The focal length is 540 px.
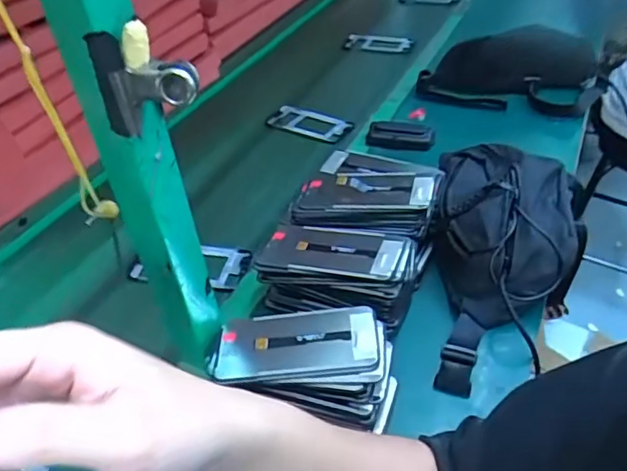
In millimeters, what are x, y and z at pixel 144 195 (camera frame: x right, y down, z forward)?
(-135, -32, 430)

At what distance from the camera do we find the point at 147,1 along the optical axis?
1.044 m

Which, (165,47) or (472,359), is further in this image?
(165,47)

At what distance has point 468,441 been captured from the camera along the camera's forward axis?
14.86 inches

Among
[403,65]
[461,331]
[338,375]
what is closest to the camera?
[338,375]

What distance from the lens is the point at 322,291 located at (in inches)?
23.67

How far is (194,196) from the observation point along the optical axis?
2.920 feet

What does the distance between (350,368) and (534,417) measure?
18.7 cm

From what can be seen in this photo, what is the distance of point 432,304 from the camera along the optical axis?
0.615 meters

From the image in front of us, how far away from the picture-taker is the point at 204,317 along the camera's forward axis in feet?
1.866

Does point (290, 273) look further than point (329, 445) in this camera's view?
Yes

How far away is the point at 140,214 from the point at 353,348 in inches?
9.05

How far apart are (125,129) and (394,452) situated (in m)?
0.288

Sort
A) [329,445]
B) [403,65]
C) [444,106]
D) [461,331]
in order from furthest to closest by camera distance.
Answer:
[403,65] > [444,106] > [461,331] > [329,445]

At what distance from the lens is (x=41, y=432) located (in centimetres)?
19.0

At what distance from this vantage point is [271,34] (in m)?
1.586

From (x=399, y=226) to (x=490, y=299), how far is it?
0.130 meters

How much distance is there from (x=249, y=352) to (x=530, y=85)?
0.775 meters

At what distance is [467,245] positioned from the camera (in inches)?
24.32

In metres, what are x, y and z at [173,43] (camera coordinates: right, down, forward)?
(-0.299, -0.409, 1.150)

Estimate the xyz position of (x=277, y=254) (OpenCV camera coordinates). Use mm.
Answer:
(-40, 21, 605)

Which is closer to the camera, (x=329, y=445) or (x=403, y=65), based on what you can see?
(x=329, y=445)

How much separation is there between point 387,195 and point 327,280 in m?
0.131
